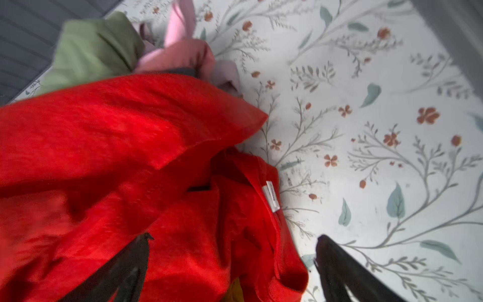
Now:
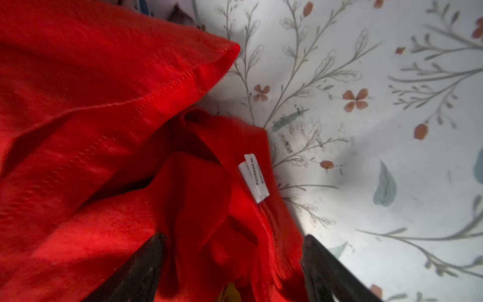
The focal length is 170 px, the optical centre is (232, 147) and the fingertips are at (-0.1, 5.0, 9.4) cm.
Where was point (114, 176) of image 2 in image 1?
[192, 180]
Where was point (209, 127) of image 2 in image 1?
[243, 160]
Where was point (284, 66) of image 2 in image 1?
[292, 132]
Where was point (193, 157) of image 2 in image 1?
[229, 178]
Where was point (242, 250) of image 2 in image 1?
[251, 251]
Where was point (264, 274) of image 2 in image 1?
[264, 271]
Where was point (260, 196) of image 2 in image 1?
[275, 208]
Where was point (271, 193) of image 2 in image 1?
[280, 208]
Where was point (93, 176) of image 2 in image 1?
[190, 178]
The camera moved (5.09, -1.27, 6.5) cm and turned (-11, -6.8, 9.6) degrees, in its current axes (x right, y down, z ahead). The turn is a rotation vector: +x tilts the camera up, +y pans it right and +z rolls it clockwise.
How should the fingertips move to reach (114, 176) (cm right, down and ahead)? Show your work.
Match in image 1: (192, 180)
Lens distortion: small
With the camera's turn undone = (192, 180) rotated by (11, 6.8, -9.6) degrees = (216, 151)
Shift in x = 216 − 114 = 102 px
Pixels from centre = 216 − 232 = -16 px
Depth = (focal length × move right − pixels from centre × move ahead) ÷ shift = (170 × 5.09 − (-16) × 6.5) ÷ 102 = (865.3 − (-104)) ÷ 102 = 969.3 ÷ 102 = 9.5 cm
Right of the camera = (x − centre x) × depth ÷ focal length = (114 − 232) × 9.5 ÷ 170 = -6.6 cm
Down from the camera = (y − centre y) × depth ÷ focal length = (176 − 147) × 9.5 ÷ 170 = 1.6 cm
From the fingertips = (right, down, depth) − fingertips = (-6.6, 1.6, 9.5) − (-0.1, 5.0, 9.4) = (-6.5, -3.4, 0.1) cm
Between the fingers? no
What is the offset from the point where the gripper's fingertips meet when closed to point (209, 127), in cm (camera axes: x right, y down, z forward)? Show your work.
Match in image 1: (243, 160)
Lens distortion: small
With the camera's turn undone = (243, 160) rotated by (11, 6.8, -9.6) degrees = (263, 124)
Shift in x = 263 − 209 = 54 px
Pixels from centre = 263 − 232 = 31 px
Depth = (focal length × move right − pixels from centre × move ahead) ÷ shift = (170 × 5.09 − 31 × 6.5) ÷ 54 = (865.3 − 201.5) ÷ 54 = 663.8 ÷ 54 = 12.3 cm
Right of the camera ≈ -1.7 cm
Down from the camera ≈ -1.3 cm
From the fingertips = (right, down, depth) − fingertips = (-1.7, -1.3, 12.3) − (-0.1, 5.0, 9.4) = (-1.6, -6.3, 2.9) cm
Between the fingers? no
